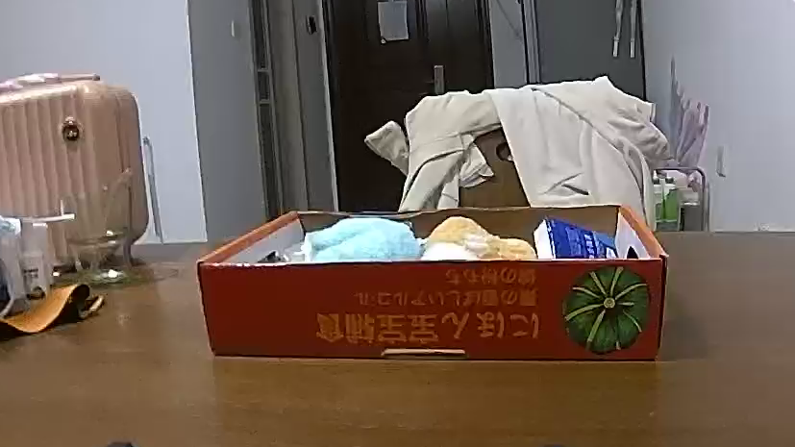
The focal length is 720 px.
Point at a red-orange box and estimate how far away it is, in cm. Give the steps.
Location: (484, 310)
Edges: (199, 280), (664, 283)
Size in pixels = sqrt((664 - 199)^2 + (283 - 280)^2) = 465 px
Physical size: about 31.7 cm
Depth = focal length * physical size / size in pixels = 720 * 31.7 / 465 = 49.1 cm
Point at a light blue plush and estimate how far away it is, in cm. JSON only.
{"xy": [351, 236], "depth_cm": 55.4}
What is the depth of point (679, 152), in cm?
240.4
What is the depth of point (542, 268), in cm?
44.3
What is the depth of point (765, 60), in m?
1.435
